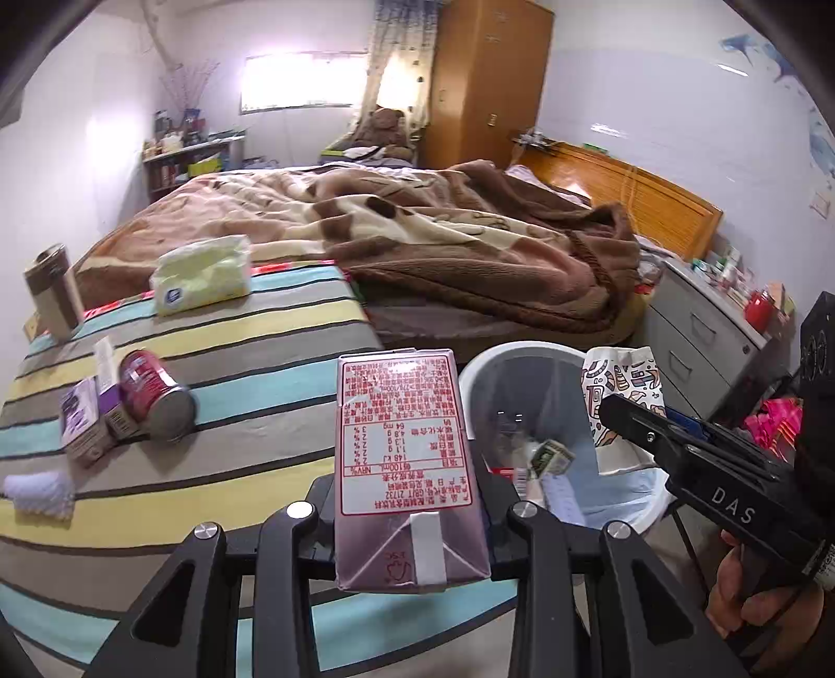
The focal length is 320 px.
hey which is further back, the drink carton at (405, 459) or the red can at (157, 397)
The red can
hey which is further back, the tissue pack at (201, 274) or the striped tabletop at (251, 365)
The tissue pack
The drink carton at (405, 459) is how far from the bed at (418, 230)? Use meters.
0.703 m
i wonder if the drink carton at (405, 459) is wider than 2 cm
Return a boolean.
True
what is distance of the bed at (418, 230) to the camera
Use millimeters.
700 mm
